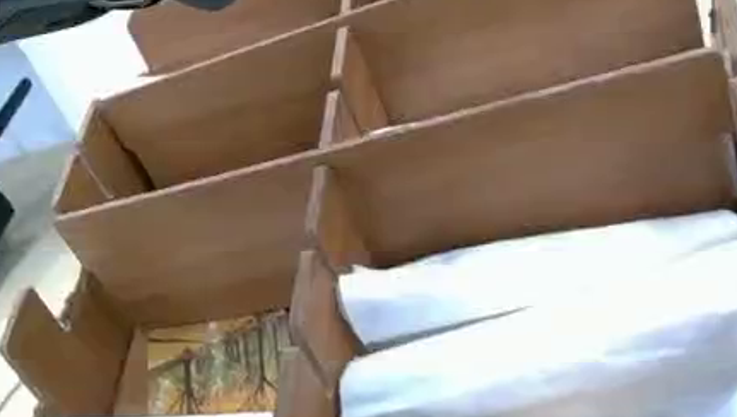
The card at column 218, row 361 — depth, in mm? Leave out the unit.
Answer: 232
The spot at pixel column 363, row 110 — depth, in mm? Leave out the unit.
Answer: 221
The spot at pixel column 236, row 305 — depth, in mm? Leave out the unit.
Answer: 236
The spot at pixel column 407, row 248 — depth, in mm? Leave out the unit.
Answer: 207
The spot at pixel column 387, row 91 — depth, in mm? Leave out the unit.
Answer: 233
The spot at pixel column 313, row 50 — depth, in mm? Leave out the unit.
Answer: 228
